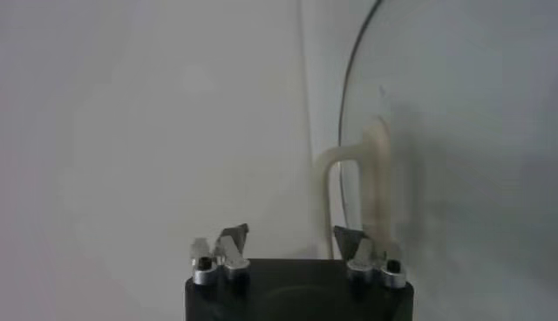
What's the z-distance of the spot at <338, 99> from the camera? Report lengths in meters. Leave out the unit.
0.327
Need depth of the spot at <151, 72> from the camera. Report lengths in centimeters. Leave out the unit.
44.5
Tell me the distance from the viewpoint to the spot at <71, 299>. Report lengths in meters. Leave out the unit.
0.524
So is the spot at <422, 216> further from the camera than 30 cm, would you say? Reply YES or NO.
NO
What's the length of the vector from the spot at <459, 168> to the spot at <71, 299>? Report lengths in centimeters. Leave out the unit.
65.6
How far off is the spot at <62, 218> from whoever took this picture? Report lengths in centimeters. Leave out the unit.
48.6
